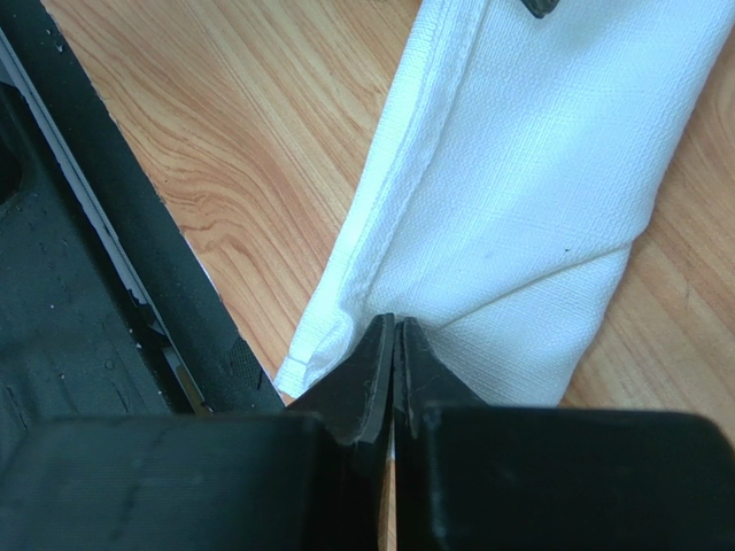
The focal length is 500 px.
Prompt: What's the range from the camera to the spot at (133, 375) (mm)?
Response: around 195 mm

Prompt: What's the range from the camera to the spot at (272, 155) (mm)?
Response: around 180 mm

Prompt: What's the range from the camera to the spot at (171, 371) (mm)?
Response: around 199 mm

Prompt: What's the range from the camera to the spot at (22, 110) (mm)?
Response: around 229 mm

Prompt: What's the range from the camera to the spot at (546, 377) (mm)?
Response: around 136 mm

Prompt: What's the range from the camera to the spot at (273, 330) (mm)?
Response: around 176 mm

